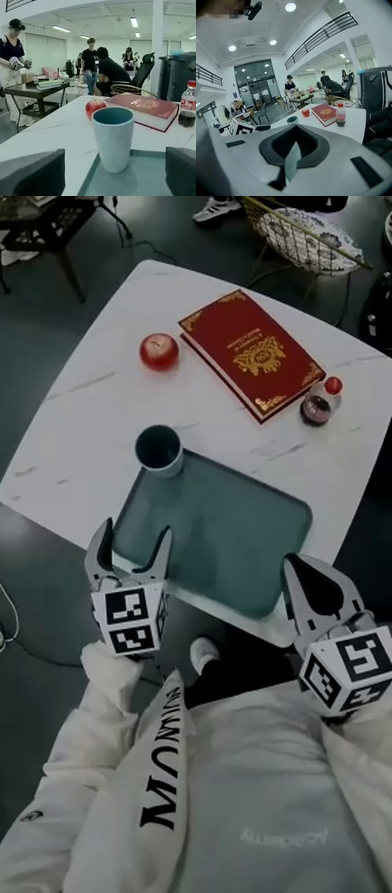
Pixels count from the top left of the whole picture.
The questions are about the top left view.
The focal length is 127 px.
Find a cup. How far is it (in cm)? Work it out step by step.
Pixel: (114, 137)
Edges: (95, 140), (131, 140)
Span in pixels = 131 - 95 = 36 px
Actual span ≈ 6.3 cm
Depth = focal length * actual span / span in pixels = 127 * 6.3 / 36 = 22.2 cm
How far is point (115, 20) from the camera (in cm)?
440.6
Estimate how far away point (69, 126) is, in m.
0.43
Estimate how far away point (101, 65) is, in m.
1.89
